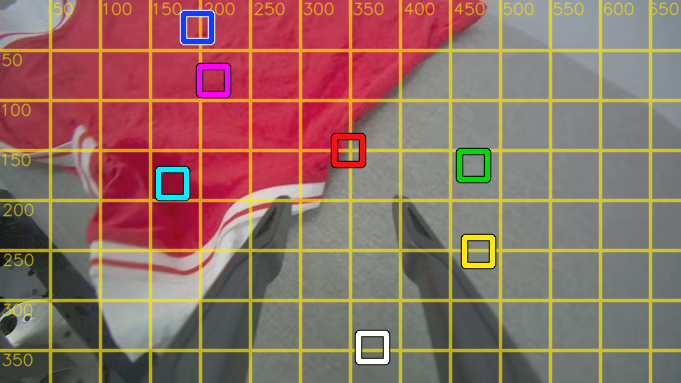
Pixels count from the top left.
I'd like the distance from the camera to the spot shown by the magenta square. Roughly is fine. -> It's 22 cm away.
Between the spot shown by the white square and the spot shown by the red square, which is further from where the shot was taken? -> The spot shown by the red square lies farther out.
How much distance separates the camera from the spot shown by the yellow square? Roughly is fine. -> About 19 cm.
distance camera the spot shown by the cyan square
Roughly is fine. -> The spot shown by the cyan square sits about 18 cm away.
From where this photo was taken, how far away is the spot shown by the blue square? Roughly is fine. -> It's 24 cm away.
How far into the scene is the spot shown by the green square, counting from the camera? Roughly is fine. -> The spot shown by the green square sits about 21 cm away.
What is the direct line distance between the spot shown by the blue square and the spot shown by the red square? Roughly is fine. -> That's roughly 18 cm.
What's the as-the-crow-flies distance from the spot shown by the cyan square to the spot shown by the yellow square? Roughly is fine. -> Roughly 22 cm.
